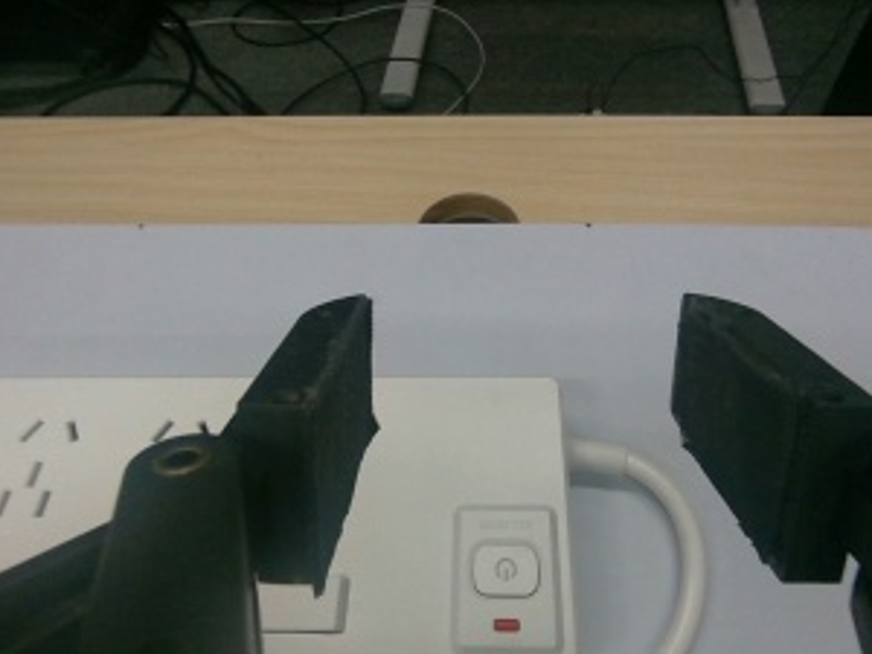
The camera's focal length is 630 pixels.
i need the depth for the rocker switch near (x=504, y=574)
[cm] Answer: It's roughly 17 cm from the lens.
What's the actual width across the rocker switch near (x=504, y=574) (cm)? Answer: Something like 2 cm.
